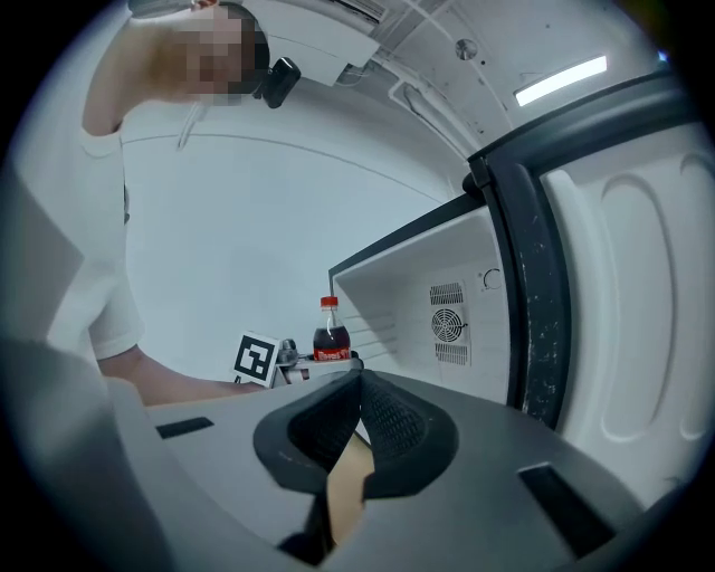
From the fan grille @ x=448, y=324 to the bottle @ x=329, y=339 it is 27.9 cm.
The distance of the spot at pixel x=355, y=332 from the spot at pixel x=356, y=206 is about 85.9 cm.
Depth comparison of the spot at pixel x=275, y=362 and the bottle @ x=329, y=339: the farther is the bottle @ x=329, y=339.
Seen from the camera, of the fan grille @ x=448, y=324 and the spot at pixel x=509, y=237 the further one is the fan grille @ x=448, y=324.
